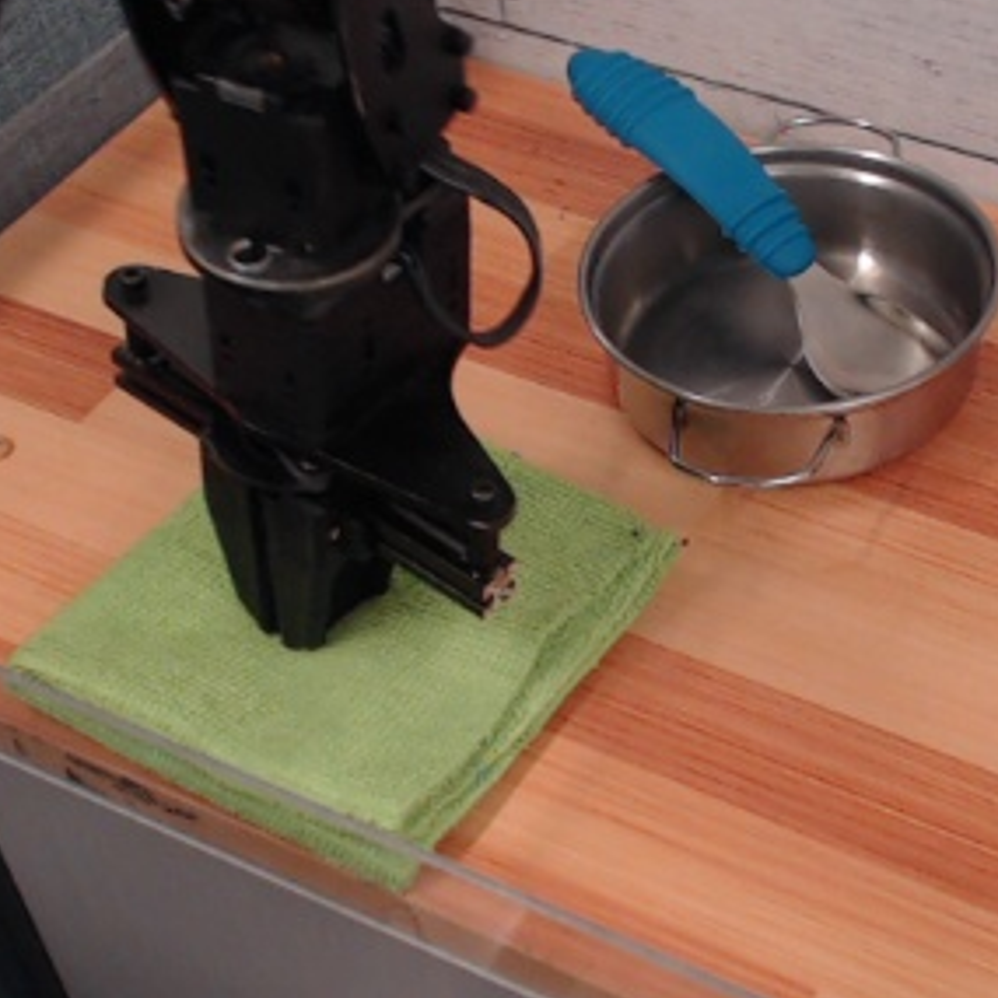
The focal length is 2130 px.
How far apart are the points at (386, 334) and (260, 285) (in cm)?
3.8
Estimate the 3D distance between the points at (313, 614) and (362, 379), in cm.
6.1
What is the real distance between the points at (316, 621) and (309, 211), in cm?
10.8
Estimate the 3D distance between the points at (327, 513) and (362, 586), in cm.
4.1
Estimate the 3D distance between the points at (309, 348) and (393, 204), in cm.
3.0
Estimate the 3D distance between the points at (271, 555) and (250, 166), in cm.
10.9
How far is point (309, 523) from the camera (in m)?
0.42
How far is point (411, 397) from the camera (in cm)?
41.9
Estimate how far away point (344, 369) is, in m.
0.40
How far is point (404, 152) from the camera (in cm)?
37.1
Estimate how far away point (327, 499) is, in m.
0.42
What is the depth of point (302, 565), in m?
0.43
